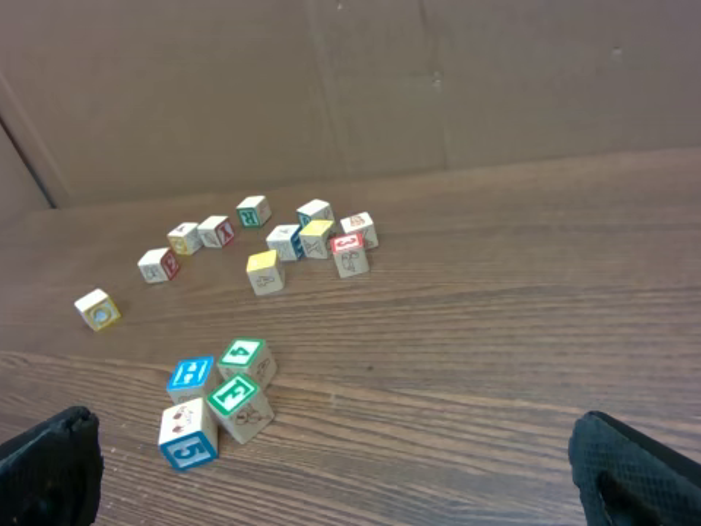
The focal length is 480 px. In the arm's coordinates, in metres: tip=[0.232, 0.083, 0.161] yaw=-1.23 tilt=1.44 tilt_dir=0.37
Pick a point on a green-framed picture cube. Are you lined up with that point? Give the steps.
Green-framed picture cube: at (249, 355)
Where the gripper would land, going straight down: below the image
Gap right in the image ≈ -0.113 m
Gap up in the image ≈ 0.200 m
Image right, in the arm's axes = (cos(yaw), sin(yaw)) = (cos(-1.23), sin(-1.23)) = (0.334, -0.942)
Image up, in the arm's axes = (-sin(yaw), cos(yaw)) = (0.942, 0.334)
Move = gap right × image right + gap up × image up = -0.113 × (0.334, -0.942) + 0.200 × (0.942, 0.334) = (0.151, 0.173) m
Target = tip + move = (0.232, 0.083) + (0.151, 0.173) = (0.383, 0.256) m
Length of the move = √(0.151² + 0.173²) = 0.230 m
Lined up (within 0.02 m)? 0.230 ≥ 0.02, so no
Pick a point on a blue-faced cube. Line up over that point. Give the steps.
Blue-faced cube: at (190, 428)
Where the gripper would land, going straight down: below the image
Gap right in the image ≈ -0.141 m
Gap up in the image ≈ 0.140 m
Image right, in the arm's axes = (cos(yaw), sin(yaw)) = (cos(-1.23), sin(-1.23)) = (0.334, -0.942)
Image up, in the arm's axes = (-sin(yaw), cos(yaw)) = (0.942, 0.334)
Move = gap right × image right + gap up × image up = -0.141 × (0.334, -0.942) + 0.140 × (0.942, 0.334) = (0.085, 0.180) m
Target = tip + move = (0.232, 0.083) + (0.085, 0.180) = (0.317, 0.263) m
Length of the move = √(0.085² + 0.180²) = 0.199 m
Already lined up (within 0.02 m)? 0.199 ≥ 0.02, so no
